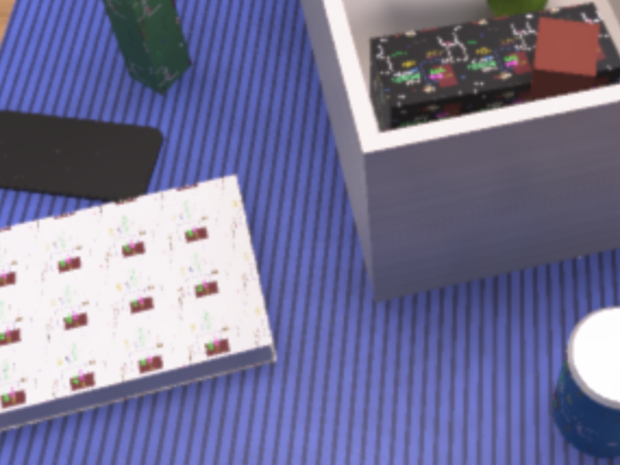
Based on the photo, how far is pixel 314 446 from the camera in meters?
0.837

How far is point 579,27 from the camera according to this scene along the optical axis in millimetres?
769

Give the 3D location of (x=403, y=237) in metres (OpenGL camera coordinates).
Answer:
(0.069, -0.004, -0.806)

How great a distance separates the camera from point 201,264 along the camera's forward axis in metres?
0.883

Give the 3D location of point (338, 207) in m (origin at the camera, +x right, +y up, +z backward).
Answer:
(0.024, 0.021, -0.936)

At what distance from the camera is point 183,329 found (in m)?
0.856

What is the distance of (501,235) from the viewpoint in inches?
32.83

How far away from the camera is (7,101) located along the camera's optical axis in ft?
3.348

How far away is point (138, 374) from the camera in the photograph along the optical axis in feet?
2.761

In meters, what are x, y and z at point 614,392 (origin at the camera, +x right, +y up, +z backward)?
(0.201, -0.106, -0.721)

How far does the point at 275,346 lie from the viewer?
0.879m

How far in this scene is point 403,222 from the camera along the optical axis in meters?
0.787
